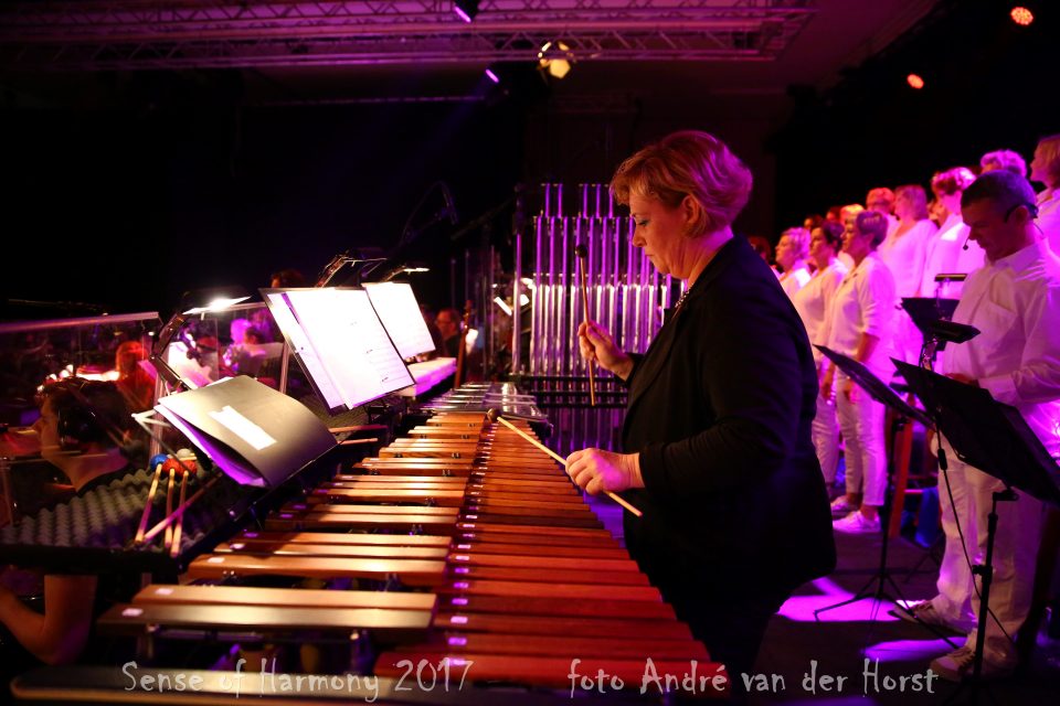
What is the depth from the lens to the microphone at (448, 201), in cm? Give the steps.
Edges: (445, 182), (453, 225)
Physical span parallel to the image plane ≈ 20.9 cm
Span in the image = √((453 - 445)² + (225 - 182)²) = 44 px
Focal length ≈ 720 px
Depth = focal length · physical span / span in the image = 720 · 20.9 / 44 = 342.0 cm
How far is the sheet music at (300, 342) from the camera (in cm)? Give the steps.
Edges: (270, 290), (336, 410)
Physical span parallel to the image plane ≈ 45.5 cm
Span in the image = √((336 - 270)² + (410 - 290)²) = 137 px
Depth = focal length · physical span / span in the image = 720 · 45.5 / 137 = 239.1 cm
